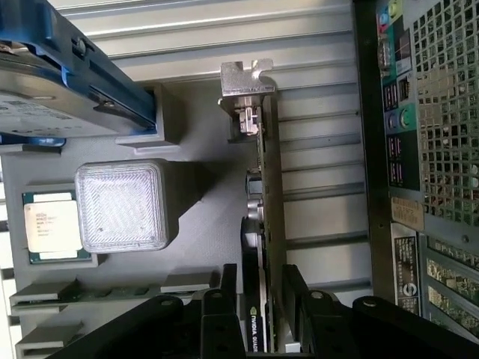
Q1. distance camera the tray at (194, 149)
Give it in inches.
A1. Depth: 8.8 in.

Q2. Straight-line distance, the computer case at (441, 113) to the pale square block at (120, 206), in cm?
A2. About 15.9 cm.

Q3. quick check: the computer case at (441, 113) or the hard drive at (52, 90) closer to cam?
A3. the hard drive

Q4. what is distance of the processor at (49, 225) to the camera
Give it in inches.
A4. Looks like 8.4 in.

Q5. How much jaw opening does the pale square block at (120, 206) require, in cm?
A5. Somewhere near 3.0 cm.

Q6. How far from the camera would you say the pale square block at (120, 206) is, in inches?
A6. The camera is 3.5 in from the pale square block at (120, 206).

